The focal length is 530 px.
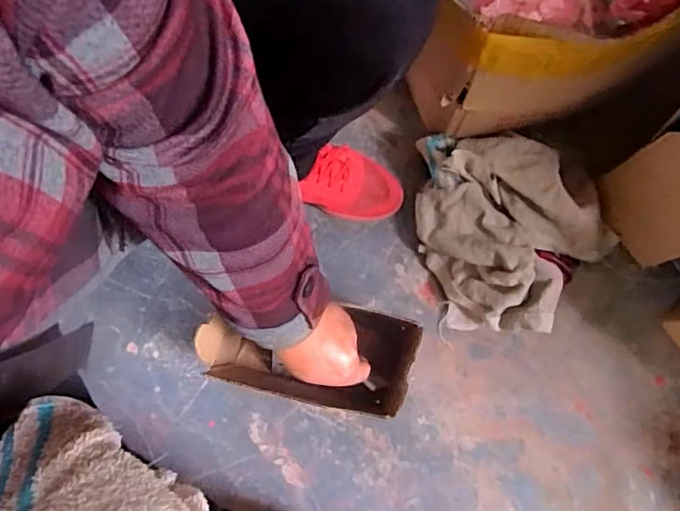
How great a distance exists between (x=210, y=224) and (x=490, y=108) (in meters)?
0.42

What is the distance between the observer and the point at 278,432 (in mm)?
664

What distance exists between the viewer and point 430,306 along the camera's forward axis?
2.282 feet

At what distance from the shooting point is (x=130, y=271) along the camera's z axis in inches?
27.70

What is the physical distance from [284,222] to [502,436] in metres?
0.49

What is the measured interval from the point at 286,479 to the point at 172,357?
21.3 centimetres

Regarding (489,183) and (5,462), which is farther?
(489,183)

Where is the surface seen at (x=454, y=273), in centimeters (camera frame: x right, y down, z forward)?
(14.3, 2.3, 66.3)

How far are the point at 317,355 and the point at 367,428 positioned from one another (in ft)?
0.79

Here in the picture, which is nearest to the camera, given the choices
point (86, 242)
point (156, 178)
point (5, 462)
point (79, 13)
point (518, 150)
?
point (79, 13)

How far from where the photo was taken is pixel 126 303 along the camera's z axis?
697 mm

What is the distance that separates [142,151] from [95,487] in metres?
0.13

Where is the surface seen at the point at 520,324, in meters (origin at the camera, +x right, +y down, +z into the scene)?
(0.216, 0.082, 0.630)

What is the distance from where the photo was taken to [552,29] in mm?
475

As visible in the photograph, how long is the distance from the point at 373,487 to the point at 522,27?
0.54 m

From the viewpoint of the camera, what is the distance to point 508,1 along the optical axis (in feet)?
1.68

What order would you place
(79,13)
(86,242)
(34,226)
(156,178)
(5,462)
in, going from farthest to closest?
1. (86,242)
2. (156,178)
3. (5,462)
4. (34,226)
5. (79,13)

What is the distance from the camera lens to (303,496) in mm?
655

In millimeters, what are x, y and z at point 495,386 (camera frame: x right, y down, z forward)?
(201, 169, 682)

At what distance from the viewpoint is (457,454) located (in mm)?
665

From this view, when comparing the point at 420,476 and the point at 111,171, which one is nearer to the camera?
the point at 111,171

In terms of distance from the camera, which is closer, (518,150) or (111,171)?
(111,171)

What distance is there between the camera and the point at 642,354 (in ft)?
2.25
